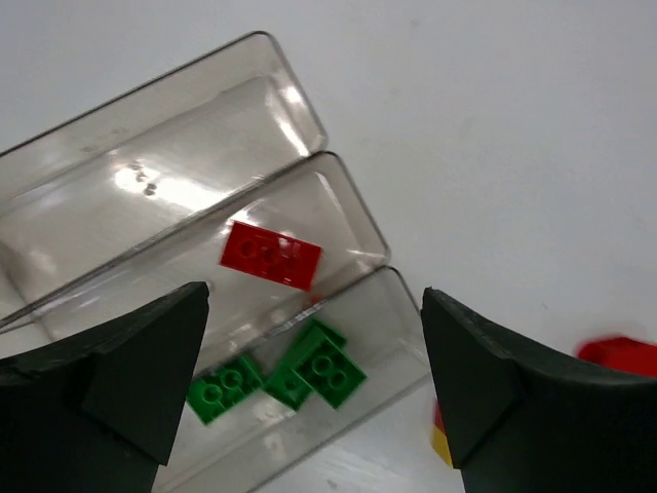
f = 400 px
[request] Should the green brick near x=222, y=389 go left or right if it is to be horizontally centred in this photo? Return JSON.
[reply] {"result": "right"}
[request] Is the red lego near x=259, y=252 narrow enough to fit between fingers that open to 14 millimeters? Return JSON.
[reply] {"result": false}
[request] vertically in the picture, does the green brick near x=222, y=389 go down or up to reach the red lego near x=259, y=252? Return JSON.
[reply] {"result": "up"}
